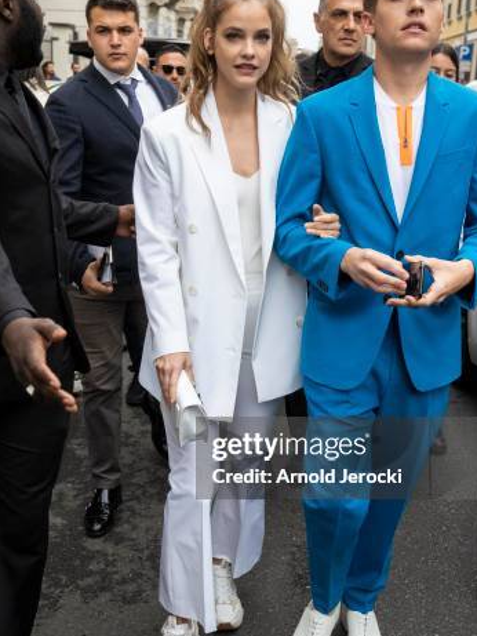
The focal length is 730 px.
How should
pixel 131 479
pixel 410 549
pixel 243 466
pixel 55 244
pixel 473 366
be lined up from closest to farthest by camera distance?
1. pixel 55 244
2. pixel 243 466
3. pixel 410 549
4. pixel 131 479
5. pixel 473 366

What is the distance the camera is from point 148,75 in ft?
11.8

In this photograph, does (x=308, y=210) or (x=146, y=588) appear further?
(x=146, y=588)

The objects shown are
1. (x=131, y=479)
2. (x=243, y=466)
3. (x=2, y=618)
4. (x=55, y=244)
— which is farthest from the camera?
(x=131, y=479)

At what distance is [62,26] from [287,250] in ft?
66.8

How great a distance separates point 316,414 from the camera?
7.46 ft

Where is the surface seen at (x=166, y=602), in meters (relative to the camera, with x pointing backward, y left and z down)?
(-2.40, 0.24, 0.94)

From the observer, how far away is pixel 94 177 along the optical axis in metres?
3.21

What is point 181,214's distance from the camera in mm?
2282

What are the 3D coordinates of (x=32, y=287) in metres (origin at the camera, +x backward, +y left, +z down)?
(-1.99, 0.57, -0.08)

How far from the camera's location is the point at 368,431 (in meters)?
2.29

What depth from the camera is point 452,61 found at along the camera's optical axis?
4818mm

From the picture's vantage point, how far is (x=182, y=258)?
232 centimetres

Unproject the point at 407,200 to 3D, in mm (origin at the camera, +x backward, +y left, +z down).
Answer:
(-2110, -486, -337)

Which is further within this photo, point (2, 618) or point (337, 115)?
point (337, 115)

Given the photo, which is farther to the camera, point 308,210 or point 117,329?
point 117,329

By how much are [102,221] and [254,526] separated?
122 cm

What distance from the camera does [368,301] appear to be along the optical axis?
2.21 m

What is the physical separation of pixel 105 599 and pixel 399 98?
2035mm

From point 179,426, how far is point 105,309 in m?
1.27

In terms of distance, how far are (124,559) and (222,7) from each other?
6.93 feet

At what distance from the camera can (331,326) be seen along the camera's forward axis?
225 centimetres

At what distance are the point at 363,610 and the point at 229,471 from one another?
2.11ft
